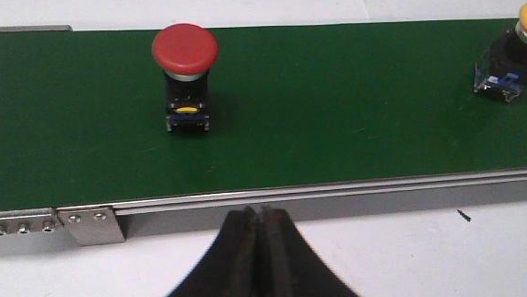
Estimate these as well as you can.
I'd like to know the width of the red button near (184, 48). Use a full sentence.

From the image, the width of the red button near (184, 48) is estimated at 3.8 cm.

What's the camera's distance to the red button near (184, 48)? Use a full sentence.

The estimated depth of the red button near (184, 48) from the camera is 26.7 cm.

